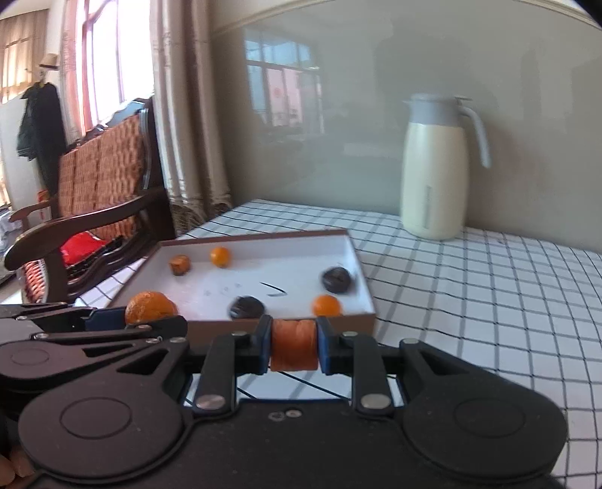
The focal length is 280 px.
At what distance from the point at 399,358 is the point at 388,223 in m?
0.519

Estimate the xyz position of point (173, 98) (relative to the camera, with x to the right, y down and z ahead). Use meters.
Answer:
(-0.327, -0.427, 0.625)

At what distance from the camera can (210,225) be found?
2.069 feet

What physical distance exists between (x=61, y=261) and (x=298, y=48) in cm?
83.0

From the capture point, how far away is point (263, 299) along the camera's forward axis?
368mm

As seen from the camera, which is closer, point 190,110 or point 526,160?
point 526,160

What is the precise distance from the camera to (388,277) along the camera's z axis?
391mm

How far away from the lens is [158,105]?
65.9cm

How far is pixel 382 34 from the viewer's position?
1.455ft

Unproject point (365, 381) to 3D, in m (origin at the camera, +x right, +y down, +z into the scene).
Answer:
(0.018, 0.032, 0.064)

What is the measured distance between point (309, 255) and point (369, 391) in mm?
398

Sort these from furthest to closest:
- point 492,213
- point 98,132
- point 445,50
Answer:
point 98,132, point 492,213, point 445,50

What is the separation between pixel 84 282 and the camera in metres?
0.676

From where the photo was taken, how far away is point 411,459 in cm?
3.8

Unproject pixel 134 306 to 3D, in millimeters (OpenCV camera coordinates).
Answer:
(-110, 35, 170)

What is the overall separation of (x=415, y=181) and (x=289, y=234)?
0.243 metres

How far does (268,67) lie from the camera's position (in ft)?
2.005

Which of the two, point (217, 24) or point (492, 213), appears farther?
point (217, 24)

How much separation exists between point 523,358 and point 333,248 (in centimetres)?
32.5

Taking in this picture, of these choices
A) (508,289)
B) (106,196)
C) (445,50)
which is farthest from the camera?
(106,196)

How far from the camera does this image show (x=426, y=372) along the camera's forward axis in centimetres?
6.6

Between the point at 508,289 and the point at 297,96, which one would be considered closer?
the point at 508,289

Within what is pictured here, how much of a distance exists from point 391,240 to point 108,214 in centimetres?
72.6
